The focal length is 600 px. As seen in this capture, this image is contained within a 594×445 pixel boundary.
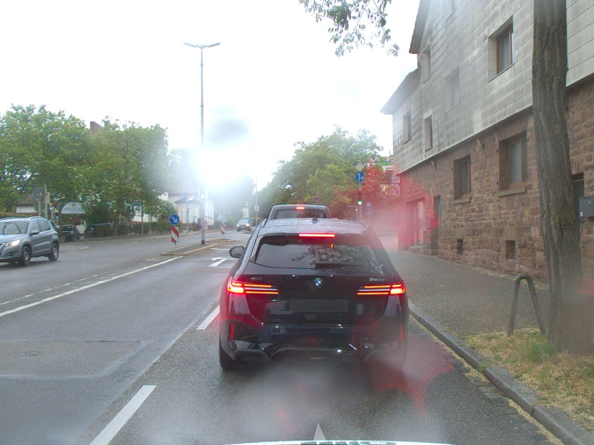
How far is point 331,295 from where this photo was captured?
5.28m

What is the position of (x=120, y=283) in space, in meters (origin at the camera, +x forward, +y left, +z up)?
(14.19, 4.12, -1.36)

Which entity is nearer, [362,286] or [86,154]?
[362,286]

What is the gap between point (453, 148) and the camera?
62.4 feet

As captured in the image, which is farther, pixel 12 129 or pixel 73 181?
pixel 73 181

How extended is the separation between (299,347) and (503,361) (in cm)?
224

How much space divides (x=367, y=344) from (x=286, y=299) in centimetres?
82

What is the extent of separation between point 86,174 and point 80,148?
5.97 metres

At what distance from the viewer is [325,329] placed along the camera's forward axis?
17.1 feet

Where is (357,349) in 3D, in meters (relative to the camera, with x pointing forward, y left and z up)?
(5.16, -0.52, -1.04)

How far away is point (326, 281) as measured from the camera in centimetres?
526

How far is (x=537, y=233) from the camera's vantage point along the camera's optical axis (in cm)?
1271

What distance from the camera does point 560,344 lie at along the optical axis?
220 inches

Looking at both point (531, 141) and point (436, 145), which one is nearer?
point (531, 141)

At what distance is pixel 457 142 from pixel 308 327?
45.1 feet

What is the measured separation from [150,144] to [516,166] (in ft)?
159

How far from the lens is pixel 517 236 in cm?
1378

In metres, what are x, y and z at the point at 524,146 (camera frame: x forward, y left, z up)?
(14.13, -5.43, 1.73)

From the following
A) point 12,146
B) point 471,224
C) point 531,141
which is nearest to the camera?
point 531,141

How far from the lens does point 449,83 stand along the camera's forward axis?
1892 cm

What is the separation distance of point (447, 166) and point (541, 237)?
24.7 ft

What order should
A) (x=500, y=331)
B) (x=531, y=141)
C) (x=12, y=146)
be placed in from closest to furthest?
(x=500, y=331) < (x=531, y=141) < (x=12, y=146)

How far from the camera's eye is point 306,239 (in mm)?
5315
